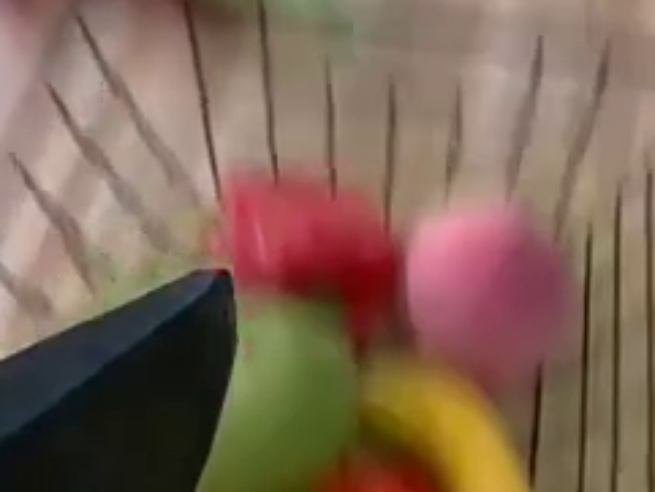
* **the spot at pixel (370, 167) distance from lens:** 42.1 centimetres
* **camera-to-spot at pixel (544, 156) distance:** 41.9 centimetres
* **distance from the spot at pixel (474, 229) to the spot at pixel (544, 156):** 11.3 centimetres
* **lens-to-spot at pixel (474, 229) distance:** 32.6 centimetres
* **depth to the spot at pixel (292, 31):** 45.8 centimetres
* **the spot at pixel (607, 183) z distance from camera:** 41.1 centimetres
